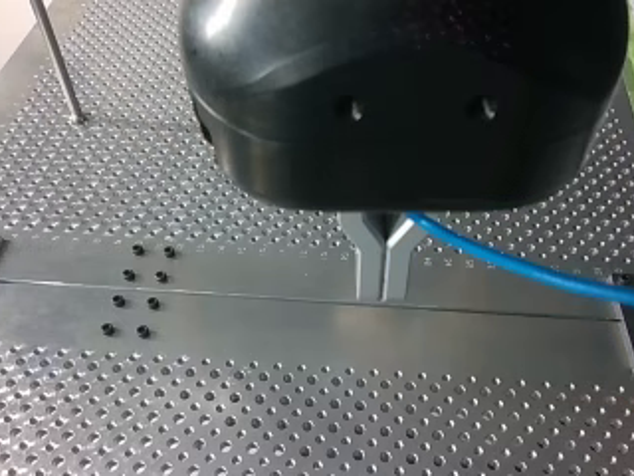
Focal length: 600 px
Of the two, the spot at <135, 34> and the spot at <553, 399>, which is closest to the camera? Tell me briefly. Closer: the spot at <553, 399>
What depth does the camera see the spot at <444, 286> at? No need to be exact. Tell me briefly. About 55 centimeters.
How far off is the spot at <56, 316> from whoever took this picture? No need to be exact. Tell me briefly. Close to 53 centimeters.
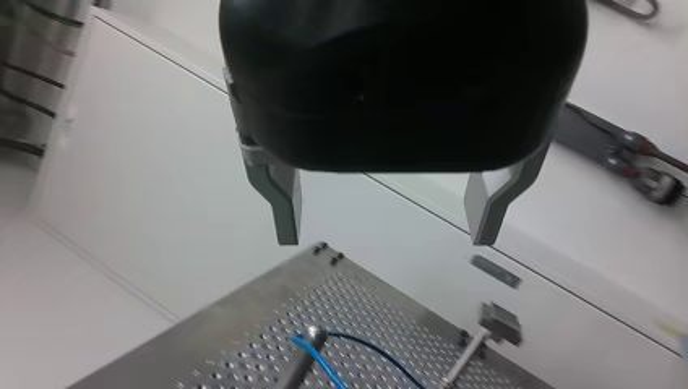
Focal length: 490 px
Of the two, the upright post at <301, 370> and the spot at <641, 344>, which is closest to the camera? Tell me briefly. Closer: the upright post at <301, 370>
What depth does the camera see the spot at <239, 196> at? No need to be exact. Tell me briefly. About 132 centimeters.
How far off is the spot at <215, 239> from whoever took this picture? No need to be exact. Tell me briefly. Close to 137 centimeters.
